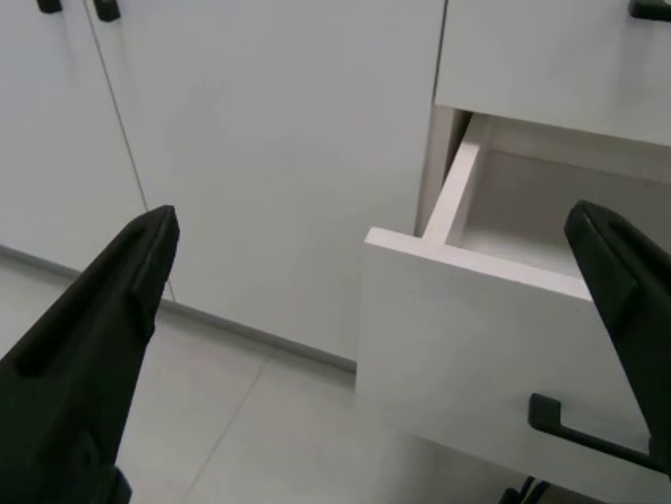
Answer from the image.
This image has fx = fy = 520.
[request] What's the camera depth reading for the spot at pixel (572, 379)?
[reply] 14.9 inches
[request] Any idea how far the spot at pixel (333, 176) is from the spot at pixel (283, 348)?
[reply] 16.2 inches
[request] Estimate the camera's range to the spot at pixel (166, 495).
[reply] 29.1 inches
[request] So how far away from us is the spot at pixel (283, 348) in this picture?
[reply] 35.0 inches
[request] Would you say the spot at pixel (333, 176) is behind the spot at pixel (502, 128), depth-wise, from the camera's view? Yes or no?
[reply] no
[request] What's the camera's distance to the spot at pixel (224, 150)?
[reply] 24.1 inches
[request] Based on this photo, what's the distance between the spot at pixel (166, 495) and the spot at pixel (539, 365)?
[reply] 23.5 inches
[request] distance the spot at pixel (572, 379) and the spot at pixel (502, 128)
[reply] 16.1 inches
